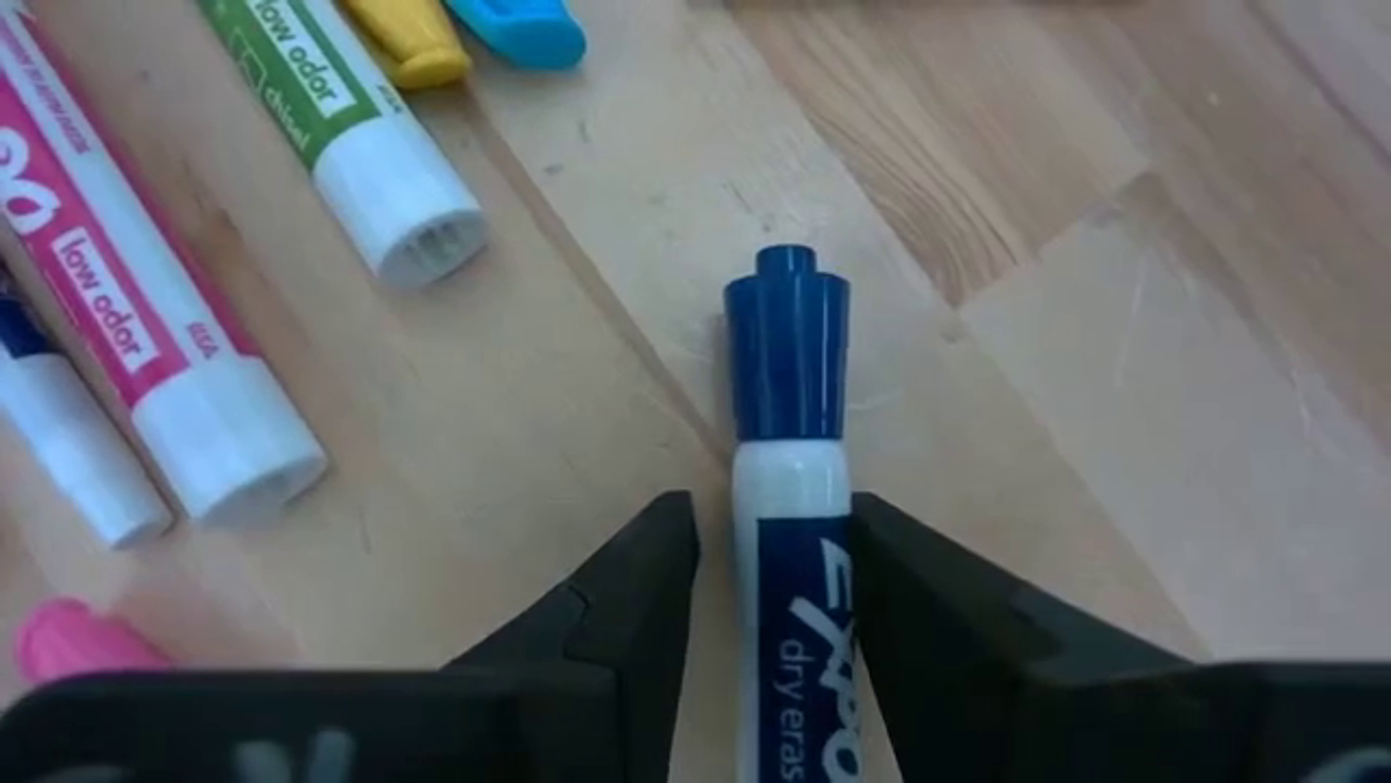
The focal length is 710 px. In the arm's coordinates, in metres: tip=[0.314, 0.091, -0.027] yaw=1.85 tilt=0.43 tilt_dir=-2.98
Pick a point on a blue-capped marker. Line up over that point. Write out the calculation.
Blue-capped marker: pixel (790, 303)
Spot straight below the gripper: (767, 515)
Offset right in the picture ≈ 0.000 m
Offset up in the picture ≈ 0.029 m
Picture right, in the arm's axes = (cos(yaw), sin(yaw)) = (cos(1.85), sin(1.85)) = (-0.276, 0.961)
Picture up, in the arm's axes = (-sin(yaw), cos(yaw)) = (-0.961, -0.276)
Move = offset right · picture right + offset up · picture up = 0.000 · (-0.276, 0.961) + 0.029 · (-0.961, -0.276) = (-0.028, -0.008) m
Goal = tip + move = (0.314, 0.091) + (-0.028, -0.008) = (0.286, 0.083) m
Length of the move = √((-0.028)² + (-0.008)²) = 0.029 m
Lined up before moving (within 0.02 m)? 0.029 ≥ 0.02, so no
